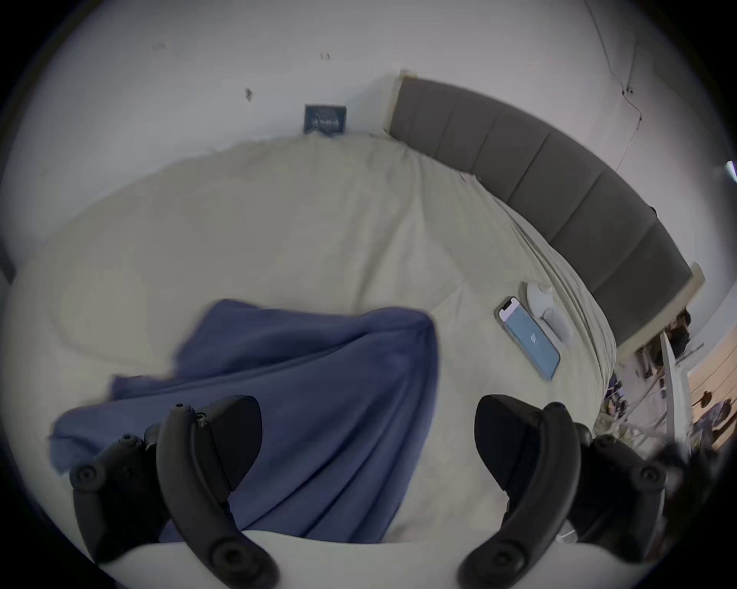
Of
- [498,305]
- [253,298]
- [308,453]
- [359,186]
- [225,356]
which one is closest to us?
[308,453]

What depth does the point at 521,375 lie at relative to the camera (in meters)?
0.271

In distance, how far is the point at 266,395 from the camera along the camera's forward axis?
0.203 metres

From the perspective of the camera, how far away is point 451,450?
0.200 metres

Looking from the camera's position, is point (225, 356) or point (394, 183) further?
point (394, 183)

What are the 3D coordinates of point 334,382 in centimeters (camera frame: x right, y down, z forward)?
(-3.7, 9.7, 22.7)

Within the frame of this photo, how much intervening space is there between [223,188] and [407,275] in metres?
0.516

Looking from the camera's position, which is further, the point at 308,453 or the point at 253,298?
the point at 253,298

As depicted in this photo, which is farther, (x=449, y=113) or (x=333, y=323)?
(x=449, y=113)

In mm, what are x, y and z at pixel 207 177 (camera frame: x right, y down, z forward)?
(-495, -361, 483)

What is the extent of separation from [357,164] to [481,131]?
41.8cm

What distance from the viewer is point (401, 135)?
0.783 metres

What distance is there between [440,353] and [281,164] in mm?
669

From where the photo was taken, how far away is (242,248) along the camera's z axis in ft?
1.063

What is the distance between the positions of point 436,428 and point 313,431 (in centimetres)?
13.8

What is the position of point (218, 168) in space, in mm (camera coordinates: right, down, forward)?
(-492, -416, 527)

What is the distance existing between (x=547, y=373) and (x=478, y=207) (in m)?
0.452

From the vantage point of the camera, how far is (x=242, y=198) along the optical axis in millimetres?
417

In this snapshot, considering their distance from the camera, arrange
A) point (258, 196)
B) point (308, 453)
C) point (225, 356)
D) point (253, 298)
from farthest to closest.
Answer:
1. point (258, 196)
2. point (253, 298)
3. point (225, 356)
4. point (308, 453)

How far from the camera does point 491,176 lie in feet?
1.772

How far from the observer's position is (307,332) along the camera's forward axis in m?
0.249

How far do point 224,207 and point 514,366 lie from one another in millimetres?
634

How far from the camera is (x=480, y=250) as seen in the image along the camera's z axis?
1.411 ft
